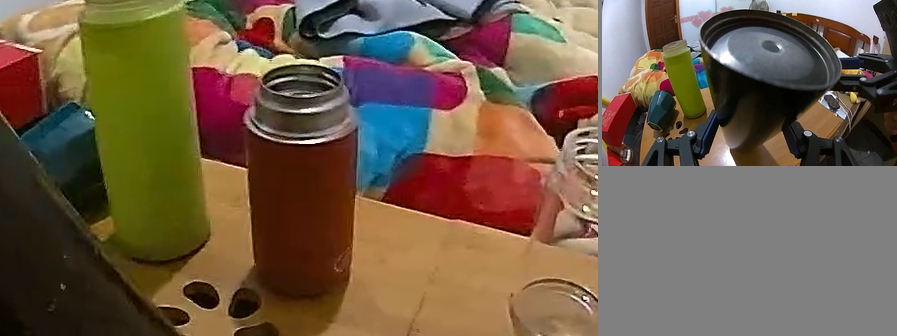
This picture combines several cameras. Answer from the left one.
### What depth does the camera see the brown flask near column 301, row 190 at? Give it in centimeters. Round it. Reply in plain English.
The camera is separated from the brown flask near column 301, row 190 by 31 cm.

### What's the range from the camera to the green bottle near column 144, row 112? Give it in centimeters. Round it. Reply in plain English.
Looking through the camera, the green bottle near column 144, row 112 is about 32 cm away.

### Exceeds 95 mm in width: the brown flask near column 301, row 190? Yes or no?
no

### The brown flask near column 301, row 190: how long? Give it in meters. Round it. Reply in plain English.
Tip to tip, the brown flask near column 301, row 190 measures about 0.14 m.

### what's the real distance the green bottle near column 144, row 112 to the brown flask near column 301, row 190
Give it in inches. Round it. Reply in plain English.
The distance of the green bottle near column 144, row 112 from the brown flask near column 301, row 190 is about 4 in.

